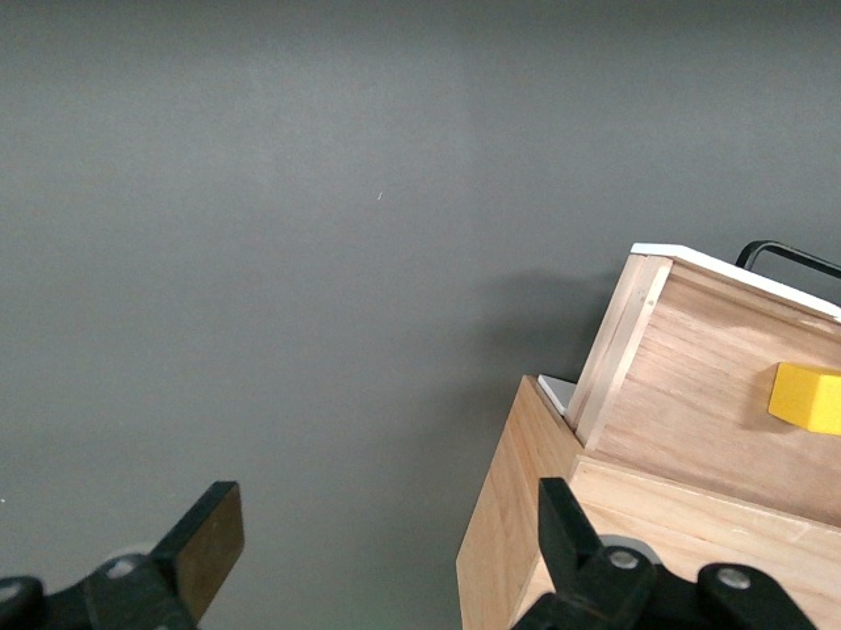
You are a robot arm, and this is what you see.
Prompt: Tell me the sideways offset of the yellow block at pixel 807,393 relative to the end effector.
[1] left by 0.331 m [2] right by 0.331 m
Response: [2] right by 0.331 m

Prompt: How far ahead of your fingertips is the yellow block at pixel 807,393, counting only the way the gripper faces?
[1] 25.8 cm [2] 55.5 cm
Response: [1] 25.8 cm

